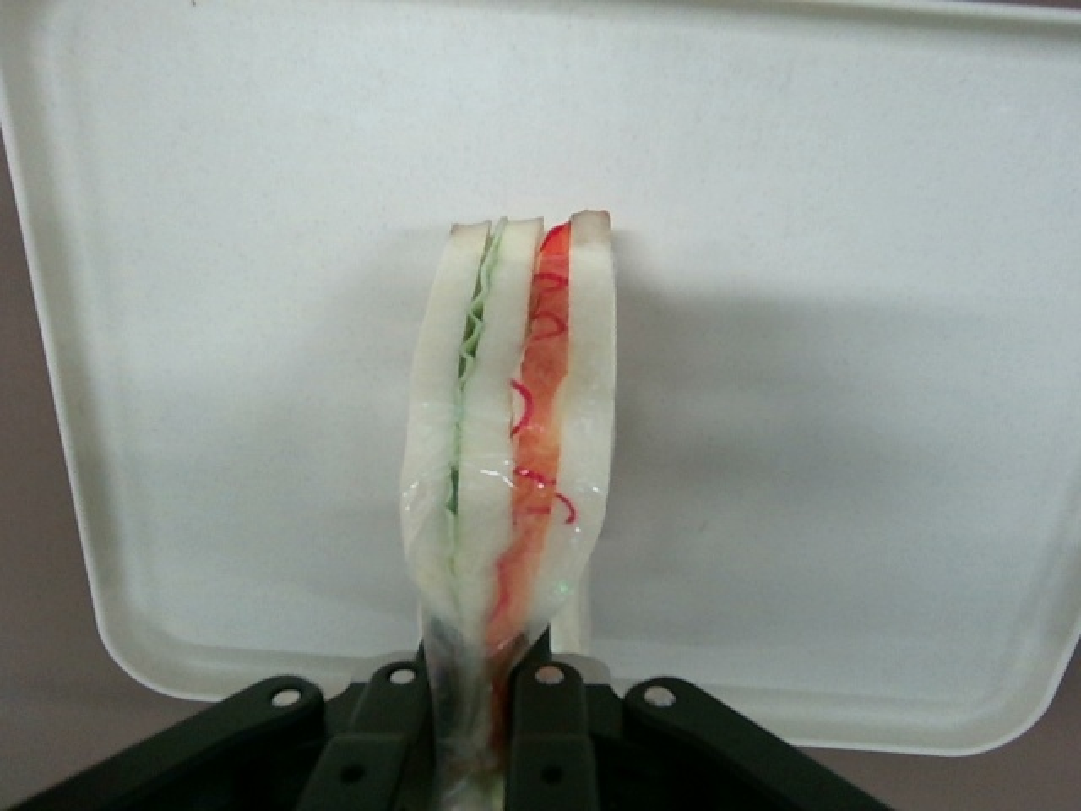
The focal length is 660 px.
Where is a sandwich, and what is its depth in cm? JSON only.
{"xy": [509, 458], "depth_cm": 13.5}
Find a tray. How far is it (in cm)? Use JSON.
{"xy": [845, 338], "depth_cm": 22.1}
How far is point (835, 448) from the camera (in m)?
0.23
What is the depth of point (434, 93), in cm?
19.9
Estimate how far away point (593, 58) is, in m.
0.19
